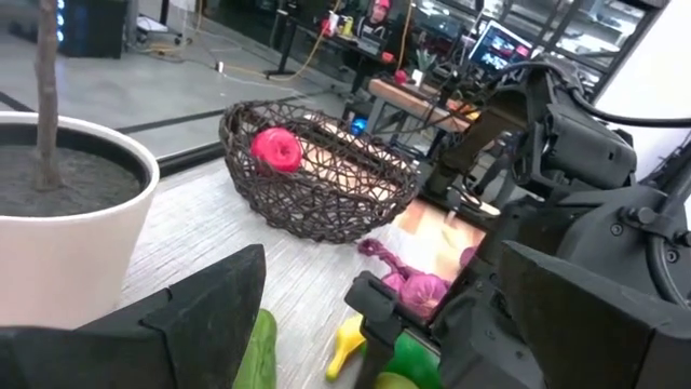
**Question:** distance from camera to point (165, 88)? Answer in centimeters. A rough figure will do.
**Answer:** 301

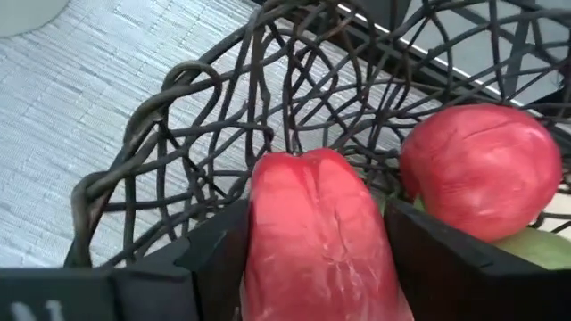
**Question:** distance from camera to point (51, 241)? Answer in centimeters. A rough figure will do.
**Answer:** 17

